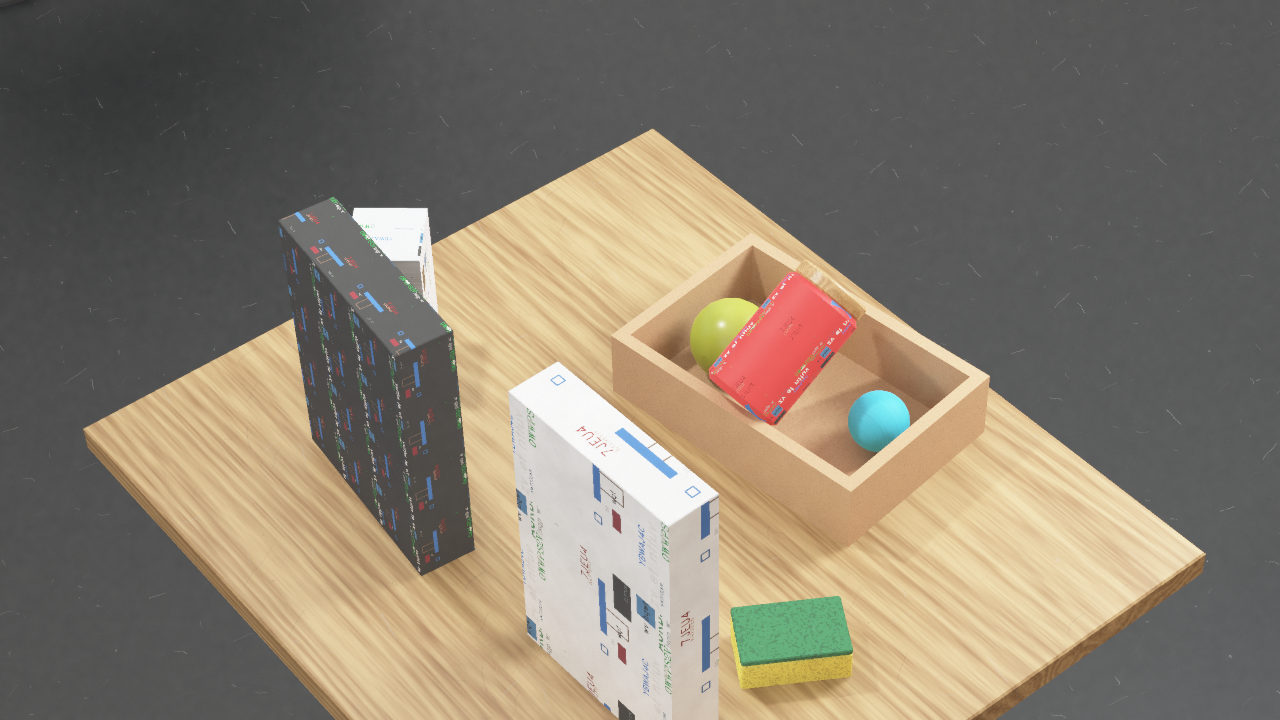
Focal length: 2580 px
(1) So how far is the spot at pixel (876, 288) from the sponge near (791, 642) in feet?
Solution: 4.6 ft.
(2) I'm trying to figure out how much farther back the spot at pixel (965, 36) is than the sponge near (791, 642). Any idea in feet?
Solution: 5.8 ft.
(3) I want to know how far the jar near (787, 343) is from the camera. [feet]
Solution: 7.7 ft.
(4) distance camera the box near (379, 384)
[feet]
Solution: 7.3 ft.
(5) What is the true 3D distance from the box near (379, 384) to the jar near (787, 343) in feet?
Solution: 1.3 ft.
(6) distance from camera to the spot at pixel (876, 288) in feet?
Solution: 11.8 ft.
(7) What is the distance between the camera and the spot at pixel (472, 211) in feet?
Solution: 12.2 ft.
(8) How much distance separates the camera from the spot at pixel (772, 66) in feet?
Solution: 13.0 ft.
